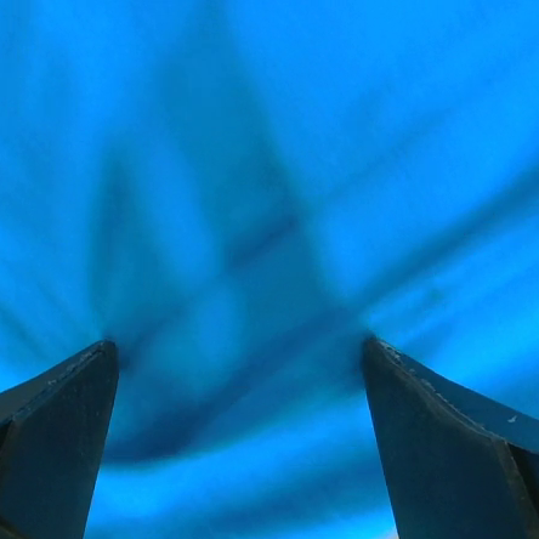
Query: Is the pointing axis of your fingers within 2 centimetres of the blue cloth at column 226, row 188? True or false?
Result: False.
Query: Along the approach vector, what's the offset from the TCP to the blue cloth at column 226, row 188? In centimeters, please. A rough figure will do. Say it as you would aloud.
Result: Two centimetres.
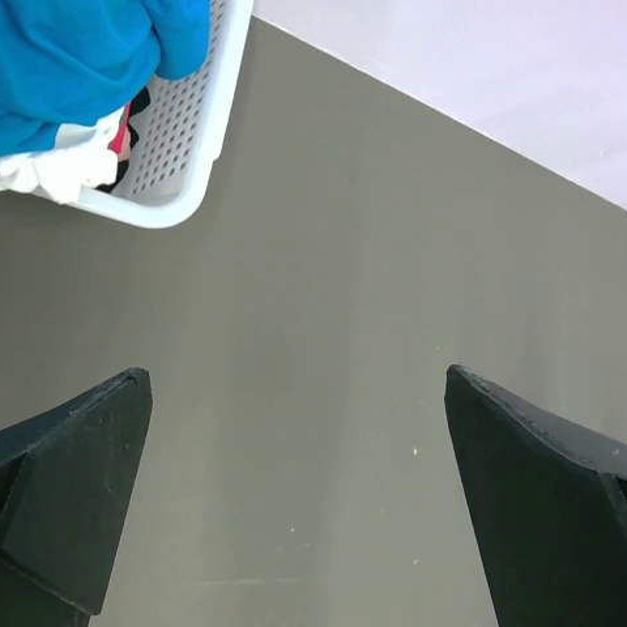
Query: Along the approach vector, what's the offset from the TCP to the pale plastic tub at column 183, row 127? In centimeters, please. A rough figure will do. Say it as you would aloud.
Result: Twenty-five centimetres.
